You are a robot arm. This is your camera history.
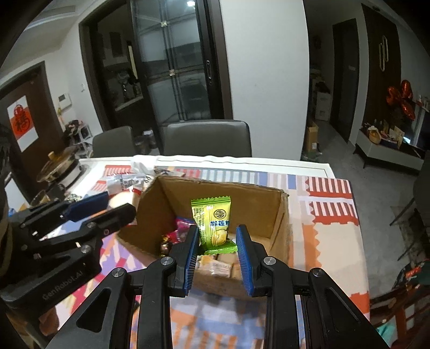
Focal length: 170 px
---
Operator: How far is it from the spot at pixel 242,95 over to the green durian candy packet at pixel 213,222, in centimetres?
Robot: 123.1 cm
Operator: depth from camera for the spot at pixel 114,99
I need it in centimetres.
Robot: 211.4 cm
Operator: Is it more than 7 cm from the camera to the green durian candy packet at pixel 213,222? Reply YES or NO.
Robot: YES
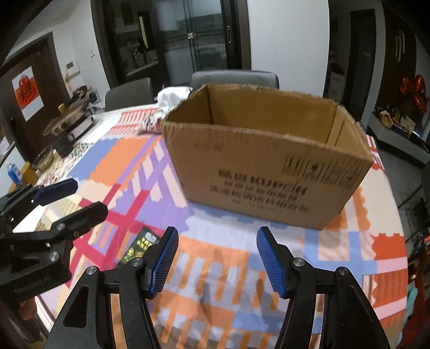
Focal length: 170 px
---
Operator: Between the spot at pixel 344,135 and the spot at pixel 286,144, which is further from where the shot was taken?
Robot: The spot at pixel 344,135
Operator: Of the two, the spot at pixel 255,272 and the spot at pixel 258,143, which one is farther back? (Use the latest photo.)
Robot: The spot at pixel 255,272
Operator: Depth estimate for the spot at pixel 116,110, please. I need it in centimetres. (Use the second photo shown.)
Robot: 71.5 cm
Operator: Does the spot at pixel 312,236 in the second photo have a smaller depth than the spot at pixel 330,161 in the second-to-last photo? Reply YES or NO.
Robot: YES
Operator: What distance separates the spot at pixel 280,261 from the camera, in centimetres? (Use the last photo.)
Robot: 7.9 cm
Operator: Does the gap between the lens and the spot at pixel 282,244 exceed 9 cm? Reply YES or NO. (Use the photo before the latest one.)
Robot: YES
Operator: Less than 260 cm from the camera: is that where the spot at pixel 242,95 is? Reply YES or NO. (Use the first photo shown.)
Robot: YES
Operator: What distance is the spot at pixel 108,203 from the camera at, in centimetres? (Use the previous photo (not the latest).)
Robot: 14.5 cm
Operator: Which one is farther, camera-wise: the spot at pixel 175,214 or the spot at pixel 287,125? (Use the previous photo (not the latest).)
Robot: The spot at pixel 287,125
